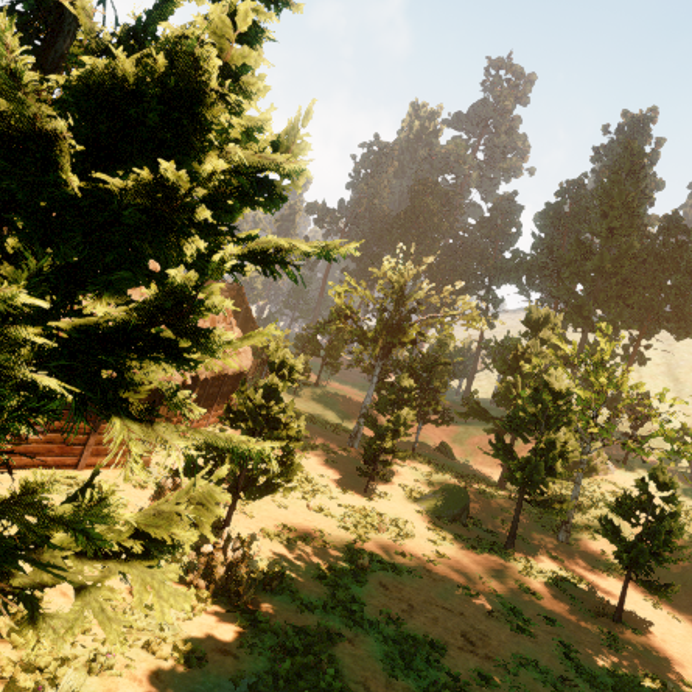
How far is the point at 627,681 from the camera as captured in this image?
1508 centimetres

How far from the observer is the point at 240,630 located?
1217 centimetres

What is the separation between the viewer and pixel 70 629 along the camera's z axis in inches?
197

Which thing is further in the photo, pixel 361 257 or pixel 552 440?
pixel 361 257

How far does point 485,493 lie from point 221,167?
31.9 meters

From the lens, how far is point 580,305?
49.2 m

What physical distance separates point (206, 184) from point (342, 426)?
1459 inches

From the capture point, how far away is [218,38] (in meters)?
3.08

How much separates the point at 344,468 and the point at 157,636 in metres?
18.9

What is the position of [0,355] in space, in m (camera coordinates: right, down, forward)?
(-1.49, 0.02, 2.35)

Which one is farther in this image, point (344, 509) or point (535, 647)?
point (344, 509)

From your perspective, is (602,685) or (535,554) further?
(535,554)

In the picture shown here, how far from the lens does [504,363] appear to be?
38.9 metres

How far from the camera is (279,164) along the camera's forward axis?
3.62 metres

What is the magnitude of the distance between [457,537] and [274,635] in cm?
1316

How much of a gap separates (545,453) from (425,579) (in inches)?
335

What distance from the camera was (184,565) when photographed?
46.8ft

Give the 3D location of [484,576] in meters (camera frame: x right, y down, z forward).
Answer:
(5.49, 8.84, 19.94)

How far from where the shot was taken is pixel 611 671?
15547 millimetres

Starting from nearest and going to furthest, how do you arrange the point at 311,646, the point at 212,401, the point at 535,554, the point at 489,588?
1. the point at 311,646
2. the point at 489,588
3. the point at 535,554
4. the point at 212,401

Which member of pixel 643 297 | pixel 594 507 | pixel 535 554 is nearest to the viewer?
pixel 535 554

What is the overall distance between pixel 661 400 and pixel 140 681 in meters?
25.2

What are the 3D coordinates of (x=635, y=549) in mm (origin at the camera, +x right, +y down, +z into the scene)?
(10718, 7435, 18215)
